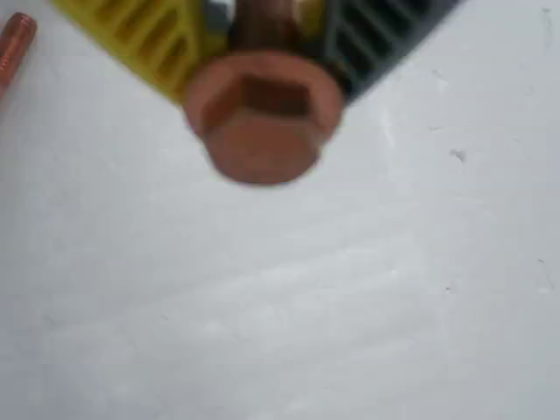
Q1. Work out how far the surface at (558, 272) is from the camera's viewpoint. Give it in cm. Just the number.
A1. 25.1

